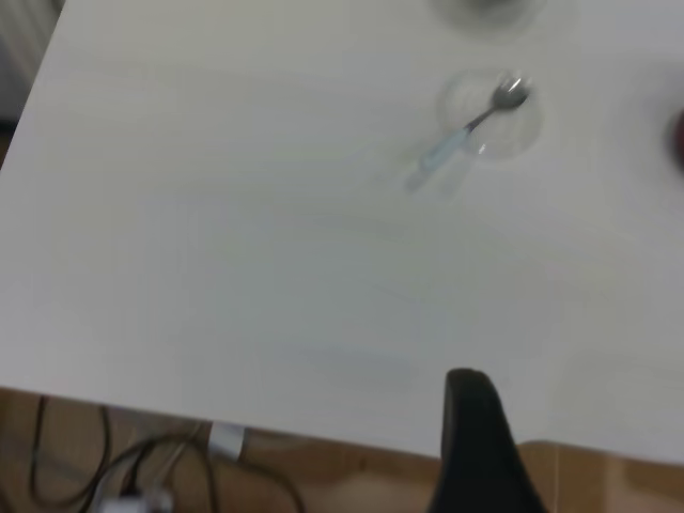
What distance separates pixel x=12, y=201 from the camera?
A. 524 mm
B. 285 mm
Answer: A
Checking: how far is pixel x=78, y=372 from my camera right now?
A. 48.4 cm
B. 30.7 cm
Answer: A
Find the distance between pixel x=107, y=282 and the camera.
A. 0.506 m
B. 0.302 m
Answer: A
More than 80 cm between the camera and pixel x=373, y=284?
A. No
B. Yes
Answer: A
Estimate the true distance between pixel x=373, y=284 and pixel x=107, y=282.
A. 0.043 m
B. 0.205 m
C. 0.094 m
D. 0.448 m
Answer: B
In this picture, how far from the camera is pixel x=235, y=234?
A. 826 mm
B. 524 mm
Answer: B
